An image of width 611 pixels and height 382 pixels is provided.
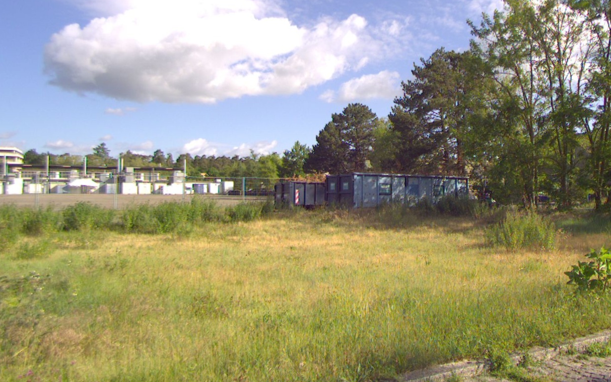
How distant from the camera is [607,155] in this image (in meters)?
15.8

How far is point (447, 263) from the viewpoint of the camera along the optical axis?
8.73 meters

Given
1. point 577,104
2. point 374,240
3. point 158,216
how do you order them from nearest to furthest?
point 374,240 < point 158,216 < point 577,104

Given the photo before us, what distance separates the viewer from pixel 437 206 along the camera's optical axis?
1988 cm

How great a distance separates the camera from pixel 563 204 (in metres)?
17.3

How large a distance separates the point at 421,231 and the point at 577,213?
6.29m

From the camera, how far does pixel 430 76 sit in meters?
60.5

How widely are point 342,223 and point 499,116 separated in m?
7.58

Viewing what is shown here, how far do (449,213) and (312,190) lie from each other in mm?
10251

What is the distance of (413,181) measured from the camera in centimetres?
2157

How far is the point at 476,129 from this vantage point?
64.4 feet

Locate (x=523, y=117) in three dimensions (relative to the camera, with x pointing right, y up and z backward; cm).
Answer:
(990, 317, -2098)

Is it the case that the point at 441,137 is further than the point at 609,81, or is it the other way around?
the point at 441,137

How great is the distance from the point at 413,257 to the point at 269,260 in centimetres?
286

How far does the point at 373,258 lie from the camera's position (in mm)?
9607

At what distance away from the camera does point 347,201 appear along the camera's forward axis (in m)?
18.7

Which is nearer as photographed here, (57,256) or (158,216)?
(57,256)

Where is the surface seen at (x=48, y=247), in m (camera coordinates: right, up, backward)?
(-5.23, -1.10, -10.98)

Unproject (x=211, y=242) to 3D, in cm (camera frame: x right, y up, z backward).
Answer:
(-219, -118, -1217)

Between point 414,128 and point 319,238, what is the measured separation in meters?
50.5

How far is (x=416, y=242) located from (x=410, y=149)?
45.6 m

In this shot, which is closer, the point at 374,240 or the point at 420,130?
the point at 374,240

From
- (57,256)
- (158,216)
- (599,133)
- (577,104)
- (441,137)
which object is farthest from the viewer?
(441,137)
